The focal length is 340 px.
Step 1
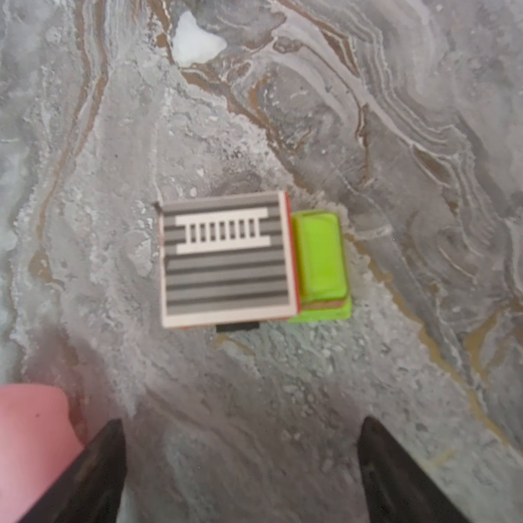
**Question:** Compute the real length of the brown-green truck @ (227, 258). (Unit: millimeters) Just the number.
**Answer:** 43

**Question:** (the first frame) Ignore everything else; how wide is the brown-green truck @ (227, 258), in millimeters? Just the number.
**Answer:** 26

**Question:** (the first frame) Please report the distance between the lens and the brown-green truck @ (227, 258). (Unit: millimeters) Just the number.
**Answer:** 73

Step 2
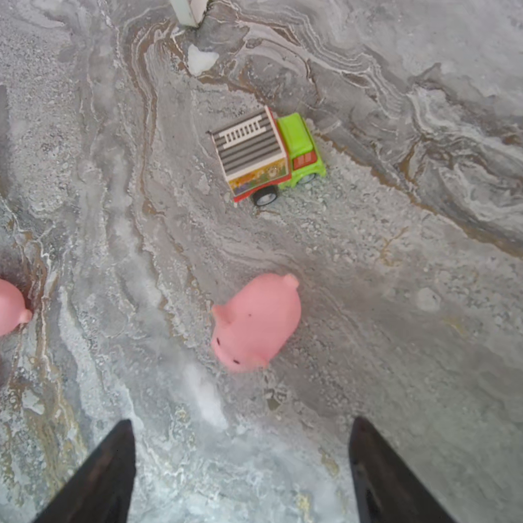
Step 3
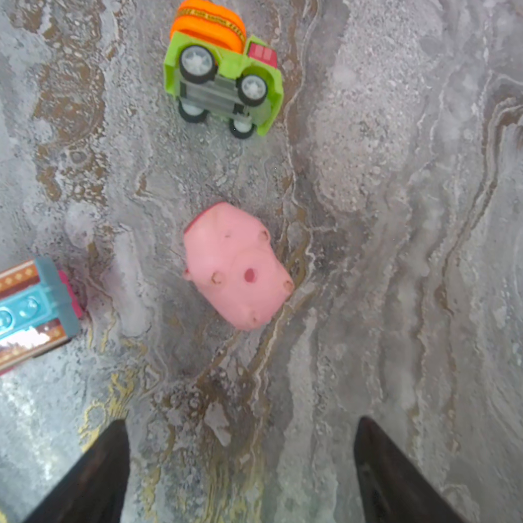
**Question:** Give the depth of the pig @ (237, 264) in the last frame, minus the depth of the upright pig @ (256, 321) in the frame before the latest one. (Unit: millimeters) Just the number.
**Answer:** -30

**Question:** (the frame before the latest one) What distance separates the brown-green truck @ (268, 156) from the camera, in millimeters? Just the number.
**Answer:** 147

